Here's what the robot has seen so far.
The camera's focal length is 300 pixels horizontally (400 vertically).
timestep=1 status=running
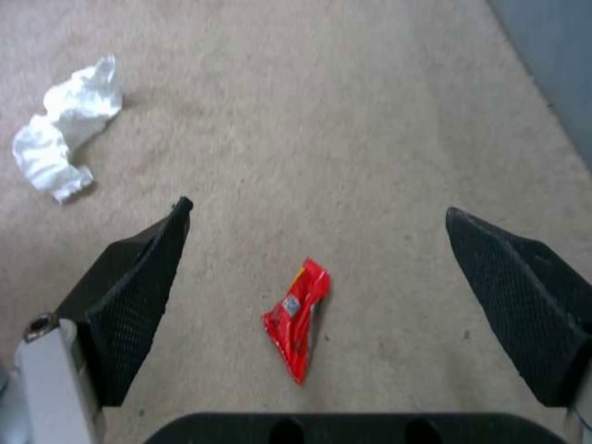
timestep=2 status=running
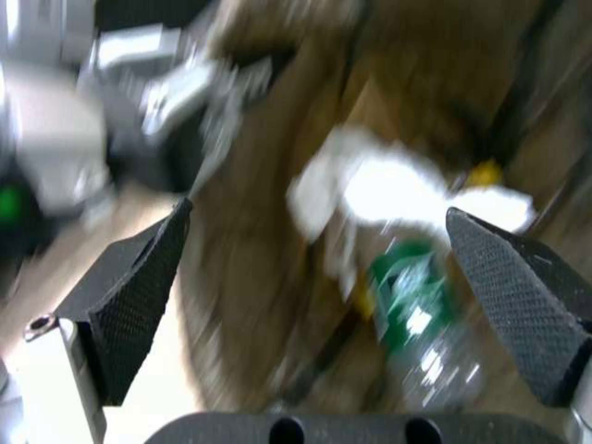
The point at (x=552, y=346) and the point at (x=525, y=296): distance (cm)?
Approx. 1.0 cm.
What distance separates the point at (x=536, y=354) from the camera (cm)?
Approx. 7.7 cm.
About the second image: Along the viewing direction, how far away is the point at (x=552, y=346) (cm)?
Approx. 7.2 cm.
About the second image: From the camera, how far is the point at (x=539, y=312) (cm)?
Approx. 7.4 cm.
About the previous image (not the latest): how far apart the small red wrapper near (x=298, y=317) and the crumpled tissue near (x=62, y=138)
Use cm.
Approx. 30.0 cm.
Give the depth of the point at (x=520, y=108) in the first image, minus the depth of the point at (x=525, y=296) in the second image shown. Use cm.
24.7 cm.
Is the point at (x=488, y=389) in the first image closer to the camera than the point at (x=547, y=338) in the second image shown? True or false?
False.
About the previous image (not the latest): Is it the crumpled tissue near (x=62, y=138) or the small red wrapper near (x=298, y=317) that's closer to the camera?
The small red wrapper.
